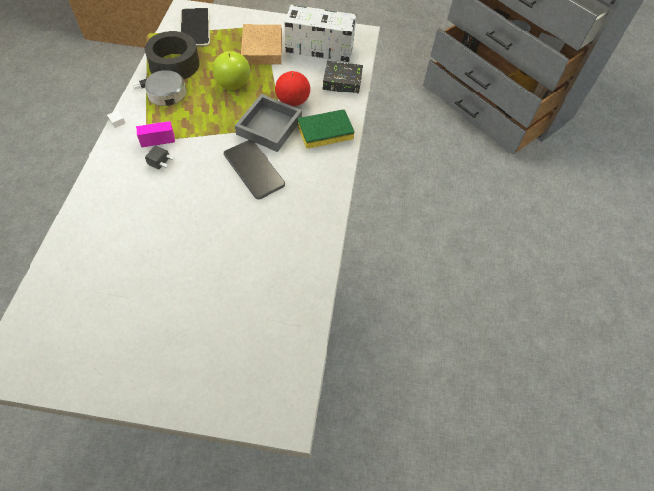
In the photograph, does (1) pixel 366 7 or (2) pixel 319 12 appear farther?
(1) pixel 366 7

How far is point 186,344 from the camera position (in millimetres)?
871

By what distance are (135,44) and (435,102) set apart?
1392 mm

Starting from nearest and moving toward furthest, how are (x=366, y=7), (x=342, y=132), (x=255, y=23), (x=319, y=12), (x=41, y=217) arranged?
1. (x=342, y=132)
2. (x=319, y=12)
3. (x=255, y=23)
4. (x=41, y=217)
5. (x=366, y=7)

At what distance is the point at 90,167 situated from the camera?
1.054 meters

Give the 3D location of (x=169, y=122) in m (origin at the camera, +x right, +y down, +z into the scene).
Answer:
(-0.324, -0.253, 1.077)

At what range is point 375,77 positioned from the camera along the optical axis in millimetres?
2364

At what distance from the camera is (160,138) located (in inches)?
42.48

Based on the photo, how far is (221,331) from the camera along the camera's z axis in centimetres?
88.6

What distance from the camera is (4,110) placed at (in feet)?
7.104

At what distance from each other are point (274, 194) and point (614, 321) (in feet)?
4.436

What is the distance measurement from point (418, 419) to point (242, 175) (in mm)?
958

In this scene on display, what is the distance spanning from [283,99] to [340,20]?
250 mm

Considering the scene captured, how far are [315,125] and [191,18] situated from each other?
487 mm

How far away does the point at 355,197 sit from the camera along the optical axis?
78.96 inches

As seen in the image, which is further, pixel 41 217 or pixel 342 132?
pixel 41 217

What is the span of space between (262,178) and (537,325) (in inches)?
45.92

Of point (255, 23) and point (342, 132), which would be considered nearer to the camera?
point (342, 132)

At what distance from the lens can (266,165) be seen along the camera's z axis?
3.492 feet

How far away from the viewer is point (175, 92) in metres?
1.129

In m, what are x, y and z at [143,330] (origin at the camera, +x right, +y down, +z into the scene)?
(-0.305, 0.140, 0.882)

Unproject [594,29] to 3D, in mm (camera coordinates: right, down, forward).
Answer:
(900, -728, 1734)

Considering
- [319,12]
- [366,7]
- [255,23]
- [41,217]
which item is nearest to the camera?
[319,12]
